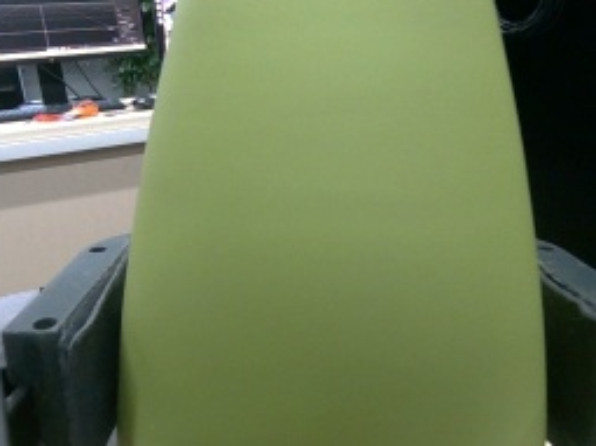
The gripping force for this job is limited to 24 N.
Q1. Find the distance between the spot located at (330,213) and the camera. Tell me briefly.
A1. Approximately 2.4 in.

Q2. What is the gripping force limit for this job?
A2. The gripping force limit is 24 N.

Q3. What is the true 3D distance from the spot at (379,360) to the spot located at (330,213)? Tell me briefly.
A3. roughly 0.7 in

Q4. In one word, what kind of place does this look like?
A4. Office

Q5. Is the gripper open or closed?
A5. The gripper looks open, with its two dark jaws far apart on either side.

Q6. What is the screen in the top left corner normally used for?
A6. Displaying computer output

